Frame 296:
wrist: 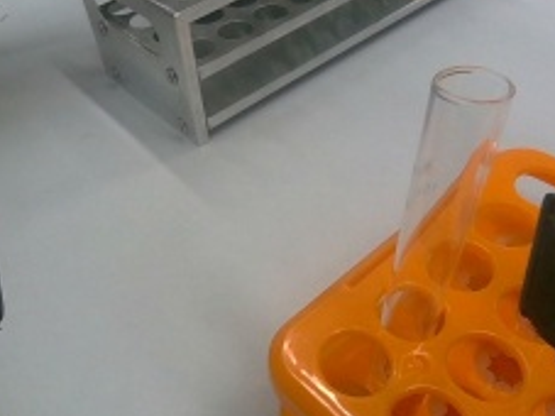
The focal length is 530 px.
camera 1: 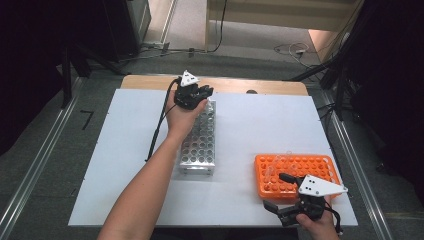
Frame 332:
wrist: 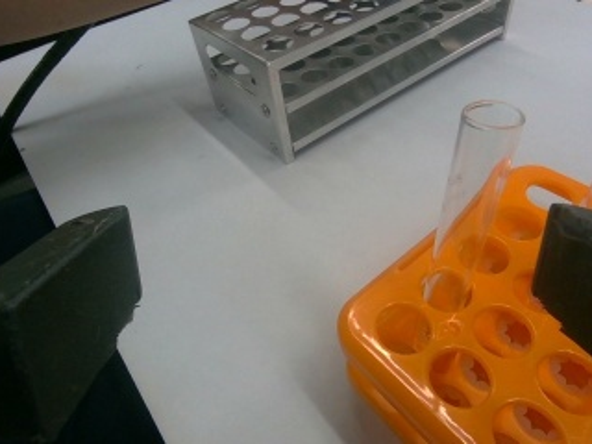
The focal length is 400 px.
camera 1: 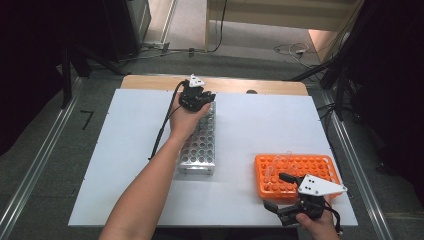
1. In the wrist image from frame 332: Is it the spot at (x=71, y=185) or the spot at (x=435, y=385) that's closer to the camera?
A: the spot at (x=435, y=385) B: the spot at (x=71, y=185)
A
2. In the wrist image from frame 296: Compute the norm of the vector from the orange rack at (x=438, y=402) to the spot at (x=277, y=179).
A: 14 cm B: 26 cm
A
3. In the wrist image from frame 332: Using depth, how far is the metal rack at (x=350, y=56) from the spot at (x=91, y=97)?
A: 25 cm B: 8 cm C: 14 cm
A
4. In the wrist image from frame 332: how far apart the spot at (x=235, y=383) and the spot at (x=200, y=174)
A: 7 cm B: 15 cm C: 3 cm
B
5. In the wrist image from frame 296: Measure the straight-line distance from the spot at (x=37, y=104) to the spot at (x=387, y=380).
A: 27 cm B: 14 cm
A
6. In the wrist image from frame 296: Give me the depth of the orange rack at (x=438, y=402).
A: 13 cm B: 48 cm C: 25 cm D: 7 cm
A
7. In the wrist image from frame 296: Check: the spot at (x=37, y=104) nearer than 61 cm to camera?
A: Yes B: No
A
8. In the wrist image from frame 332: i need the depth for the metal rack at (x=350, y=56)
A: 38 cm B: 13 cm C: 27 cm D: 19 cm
C
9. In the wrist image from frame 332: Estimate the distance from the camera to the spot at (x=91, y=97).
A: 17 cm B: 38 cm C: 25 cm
B
